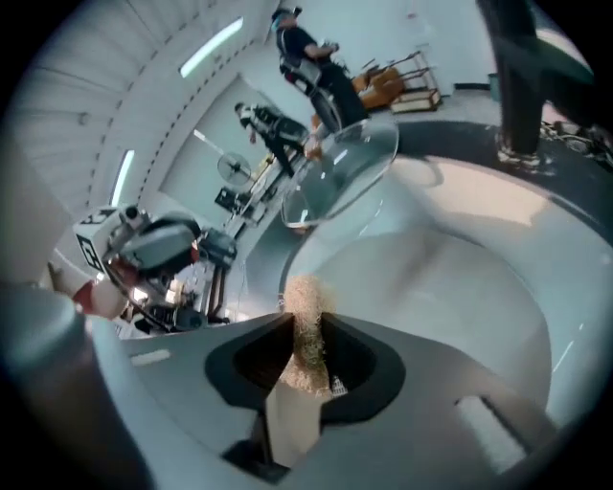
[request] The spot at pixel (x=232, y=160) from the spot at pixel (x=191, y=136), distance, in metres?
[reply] 1.271 m
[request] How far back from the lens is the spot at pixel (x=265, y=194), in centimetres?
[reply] 352.6 cm
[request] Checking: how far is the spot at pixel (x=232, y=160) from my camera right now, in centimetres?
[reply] 300.4 cm
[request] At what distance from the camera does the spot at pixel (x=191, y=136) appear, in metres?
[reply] 2.429 m
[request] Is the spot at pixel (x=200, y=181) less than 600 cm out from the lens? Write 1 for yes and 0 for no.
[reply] 1
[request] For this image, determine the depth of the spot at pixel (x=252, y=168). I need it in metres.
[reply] 3.493 m
